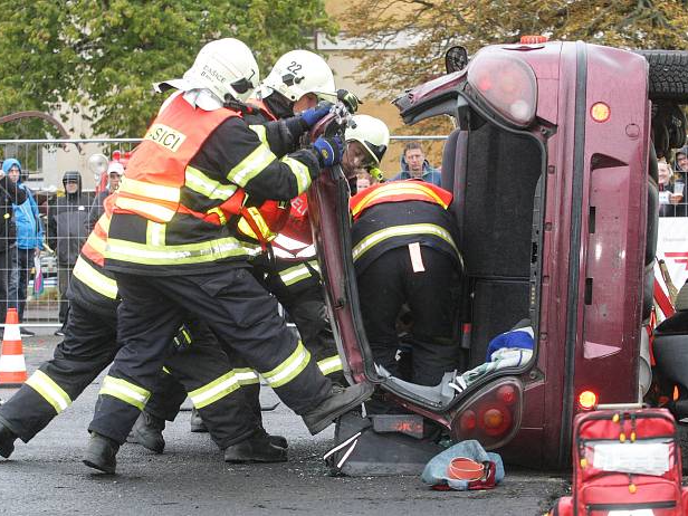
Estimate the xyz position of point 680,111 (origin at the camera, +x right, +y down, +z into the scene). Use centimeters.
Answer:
(161, -70, 671)

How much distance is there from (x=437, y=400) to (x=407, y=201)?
3.23 ft

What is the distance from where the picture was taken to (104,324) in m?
7.00

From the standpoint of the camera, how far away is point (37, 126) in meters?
27.7

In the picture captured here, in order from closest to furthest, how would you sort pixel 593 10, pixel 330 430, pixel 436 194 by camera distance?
pixel 436 194 < pixel 330 430 < pixel 593 10

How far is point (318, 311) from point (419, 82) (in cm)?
1588

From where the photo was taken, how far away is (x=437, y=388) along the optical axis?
6.66 m

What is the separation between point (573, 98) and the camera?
5.80 m

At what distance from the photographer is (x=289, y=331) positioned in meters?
6.48

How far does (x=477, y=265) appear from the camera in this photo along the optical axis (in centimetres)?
700

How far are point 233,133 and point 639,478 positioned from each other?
2.45 m

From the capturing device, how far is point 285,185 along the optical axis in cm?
620

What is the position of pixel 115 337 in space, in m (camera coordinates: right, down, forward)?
(-1.14, 0.40, 7.11)

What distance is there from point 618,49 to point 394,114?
1113 inches

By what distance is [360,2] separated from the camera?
25329 millimetres

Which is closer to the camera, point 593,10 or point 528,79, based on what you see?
point 528,79

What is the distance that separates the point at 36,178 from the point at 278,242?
786 centimetres

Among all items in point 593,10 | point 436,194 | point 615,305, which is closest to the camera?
point 615,305

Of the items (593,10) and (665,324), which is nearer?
(665,324)

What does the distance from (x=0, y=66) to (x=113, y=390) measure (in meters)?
22.7

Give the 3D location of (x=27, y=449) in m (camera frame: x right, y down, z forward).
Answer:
(-1.64, 0.99, 7.36)

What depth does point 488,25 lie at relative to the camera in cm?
2190

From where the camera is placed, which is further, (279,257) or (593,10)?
(593,10)
